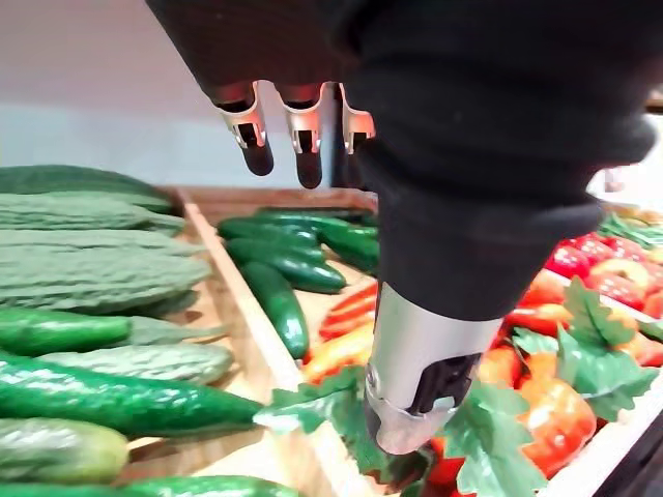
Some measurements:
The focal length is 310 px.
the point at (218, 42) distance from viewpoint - 8 cm
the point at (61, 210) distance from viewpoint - 28 cm
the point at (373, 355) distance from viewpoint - 10 cm
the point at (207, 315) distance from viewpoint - 31 cm
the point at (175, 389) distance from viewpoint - 19 cm
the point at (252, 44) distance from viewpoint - 8 cm
